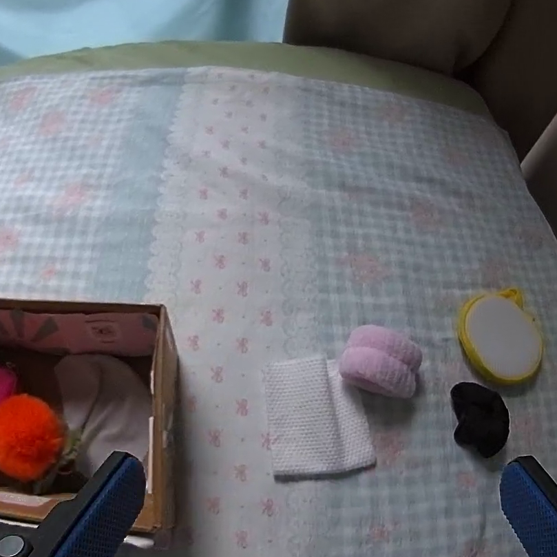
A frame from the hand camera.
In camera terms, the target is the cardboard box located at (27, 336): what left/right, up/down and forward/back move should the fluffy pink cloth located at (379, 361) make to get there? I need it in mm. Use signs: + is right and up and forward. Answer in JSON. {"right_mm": -316, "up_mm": 22, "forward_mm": -53}
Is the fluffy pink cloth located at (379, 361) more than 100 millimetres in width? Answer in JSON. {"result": false}
